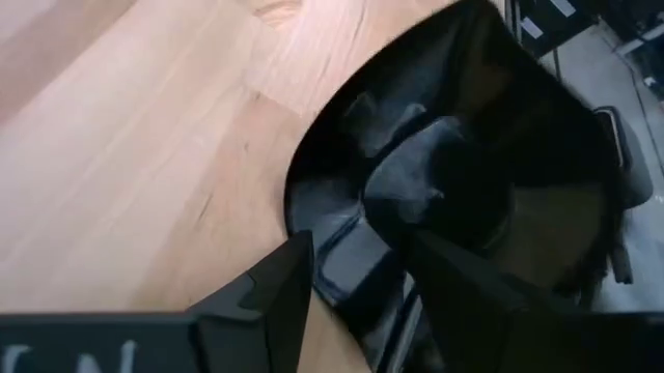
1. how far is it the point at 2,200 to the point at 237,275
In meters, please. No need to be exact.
0.06m
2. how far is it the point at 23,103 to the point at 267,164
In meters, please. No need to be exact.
0.07m
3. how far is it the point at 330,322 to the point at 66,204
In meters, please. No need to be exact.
0.08m
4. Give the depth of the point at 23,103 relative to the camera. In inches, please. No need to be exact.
3in
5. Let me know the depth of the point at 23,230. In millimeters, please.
78mm
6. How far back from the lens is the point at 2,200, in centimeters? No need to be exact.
8cm
